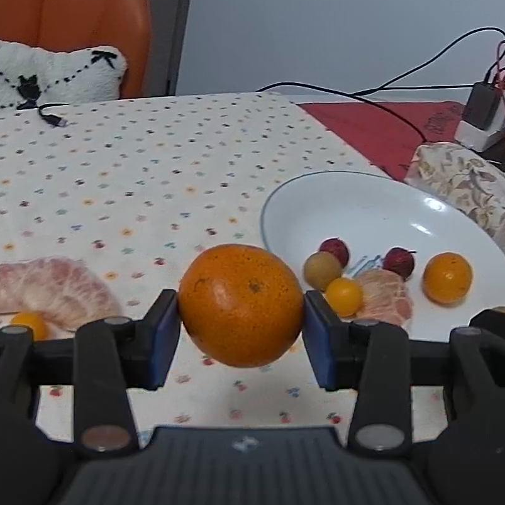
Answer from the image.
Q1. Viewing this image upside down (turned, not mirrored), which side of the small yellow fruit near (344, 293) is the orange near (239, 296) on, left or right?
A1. right

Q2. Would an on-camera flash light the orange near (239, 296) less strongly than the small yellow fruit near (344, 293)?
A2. no

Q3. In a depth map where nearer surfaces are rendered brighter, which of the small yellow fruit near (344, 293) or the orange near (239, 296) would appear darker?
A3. the small yellow fruit

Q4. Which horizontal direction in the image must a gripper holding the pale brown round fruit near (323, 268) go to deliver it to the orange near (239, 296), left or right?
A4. left

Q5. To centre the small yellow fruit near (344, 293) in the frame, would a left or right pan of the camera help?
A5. right

